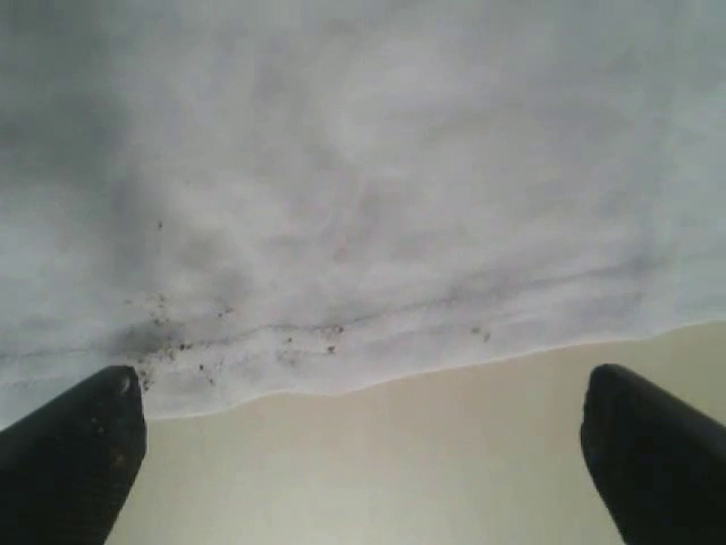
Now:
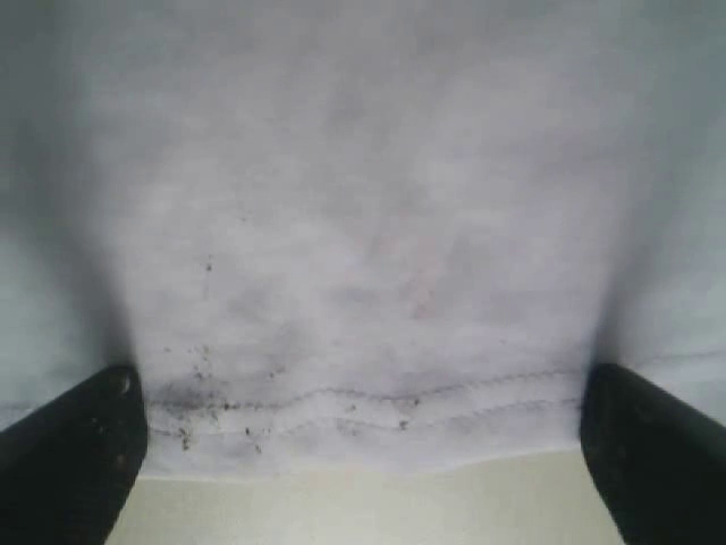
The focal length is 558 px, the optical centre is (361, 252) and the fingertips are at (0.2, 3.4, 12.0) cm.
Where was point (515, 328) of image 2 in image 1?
[418, 263]
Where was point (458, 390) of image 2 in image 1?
[375, 318]
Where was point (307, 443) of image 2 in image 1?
[254, 373]
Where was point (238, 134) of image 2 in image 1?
[179, 111]
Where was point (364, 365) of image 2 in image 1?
[296, 302]
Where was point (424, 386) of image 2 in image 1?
[347, 316]
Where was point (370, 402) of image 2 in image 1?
[303, 333]
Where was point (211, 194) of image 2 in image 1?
[159, 164]
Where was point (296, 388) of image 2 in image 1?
[242, 326]
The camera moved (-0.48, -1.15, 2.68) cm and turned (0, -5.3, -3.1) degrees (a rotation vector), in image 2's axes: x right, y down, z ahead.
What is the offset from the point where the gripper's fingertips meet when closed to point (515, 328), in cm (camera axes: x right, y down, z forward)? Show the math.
Match in image 1: (418, 263)
Lens distortion: small
Without the rotation = (418, 263) rotated by (0, 5.3, 3.1) degrees = (470, 268)
Shift in y = 268 - 328 = -60 px
Pixels from centre = 268 - 252 = 16 px
Depth = (focal length * move down - pixels from centre * move ahead) / shift = (558 * (-1.15) - 16 * 2.68) / (-60) = (-641.7 - 42.88) / (-60) = -684.58 / (-60) = 11.4 cm
Right of the camera = (x - centre x) * depth / focal length = (515 - 361) * 11.4 / 558 = 3.1 cm
Down from the camera = (y - centre y) * depth / focal length = (328 - 252) * 11.4 / 558 = 1.6 cm
Offset = (right, down, depth) - fingertips = (3.1, 1.6, 11.4) - (0.2, 3.4, 12.0) = (2.9, -1.8, -0.6) cm
Between the fingers? no
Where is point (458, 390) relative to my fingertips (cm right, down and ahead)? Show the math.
Match in image 1: (375, 318)
Lens distortion: small
Without the rotation = (375, 318) rotated by (0, 5.3, 3.1) degrees = (423, 320)
Shift in y = 320 - 390 = -70 px
Pixels from centre = 320 - 252 = 68 px
Depth = (focal length * move down - pixels from centre * move ahead) / shift = (558 * (-1.15) - 68 * 2.68) / (-70) = (-641.7 - 182.24) / (-70) = -823.94 / (-70) = 11.8 cm
Right of the camera = (x - centre x) * depth / focal length = (458 - 361) * 11.8 / 558 = 2.1 cm
Down from the camera = (y - centre y) * depth / focal length = (390 - 252) * 11.8 / 558 = 2.9 cm
Offset = (right, down, depth) - fingertips = (2.1, 2.9, 11.8) - (0.2, 3.4, 12.0) = (1.9, -0.5, -0.2) cm
Between the fingers? yes
